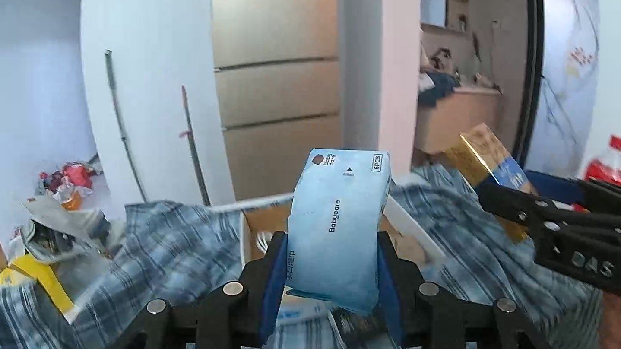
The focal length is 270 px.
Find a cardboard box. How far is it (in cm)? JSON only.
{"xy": [478, 153], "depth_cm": 15.7}
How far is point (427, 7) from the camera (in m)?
1.725
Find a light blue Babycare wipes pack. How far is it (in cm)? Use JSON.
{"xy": [341, 191], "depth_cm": 12.2}
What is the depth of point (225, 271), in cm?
33.1
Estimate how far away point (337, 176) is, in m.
0.126
